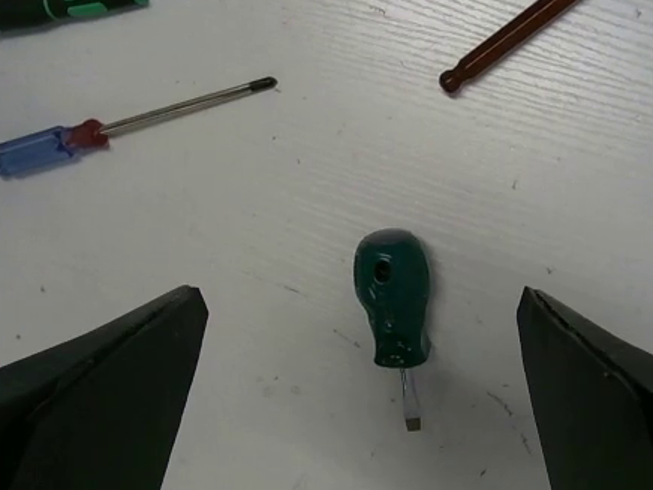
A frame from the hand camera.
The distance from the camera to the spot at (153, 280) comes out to 32 centimeters.
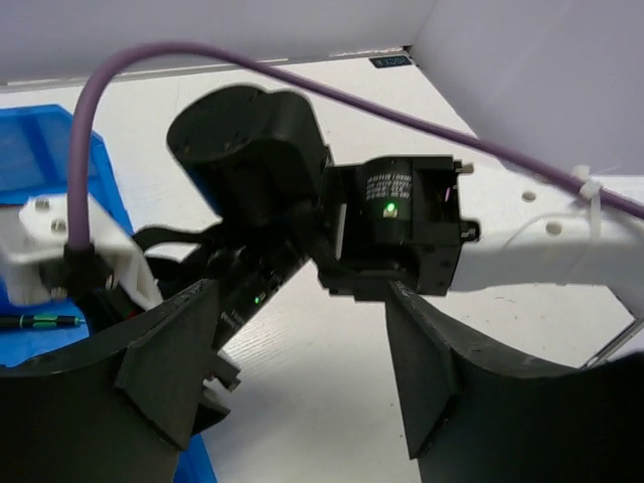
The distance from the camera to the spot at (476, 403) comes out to 7 centimeters.
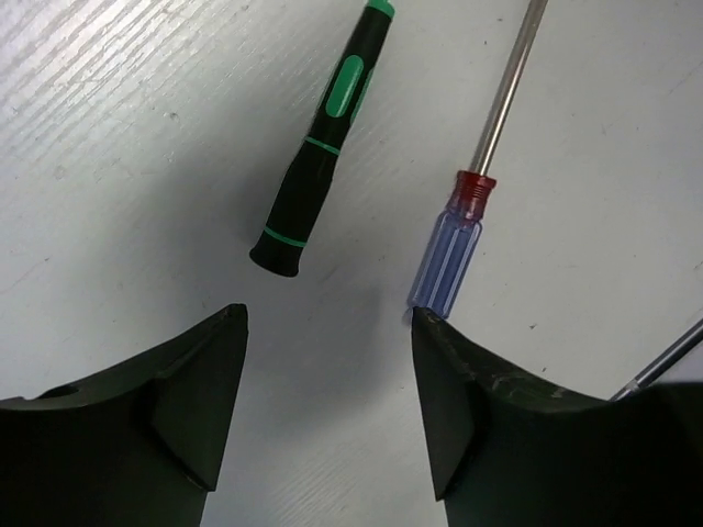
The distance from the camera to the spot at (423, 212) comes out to 18 centimeters.
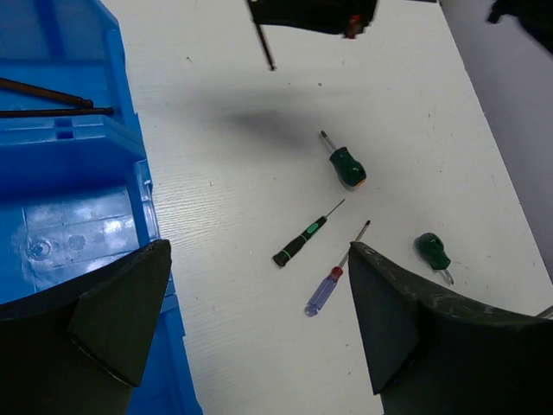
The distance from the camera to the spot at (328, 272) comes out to 46 centimeters.
